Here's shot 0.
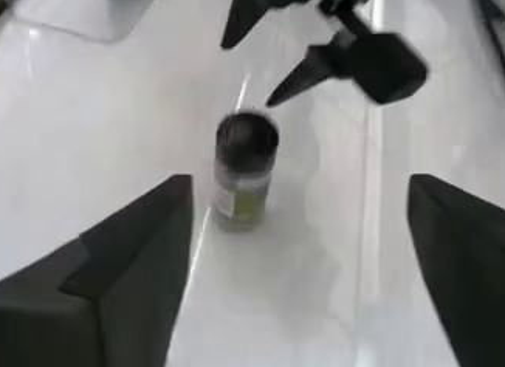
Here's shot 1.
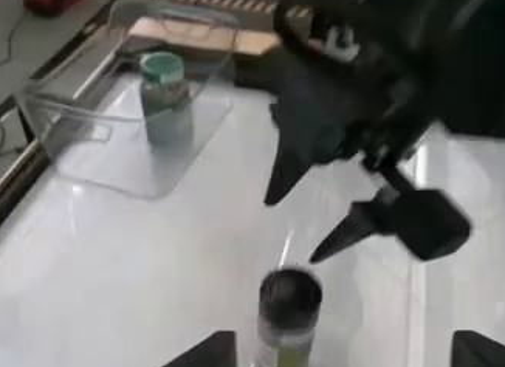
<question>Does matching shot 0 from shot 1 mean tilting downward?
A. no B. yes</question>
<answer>B.</answer>
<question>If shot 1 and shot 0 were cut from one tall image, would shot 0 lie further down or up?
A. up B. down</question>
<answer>B.</answer>
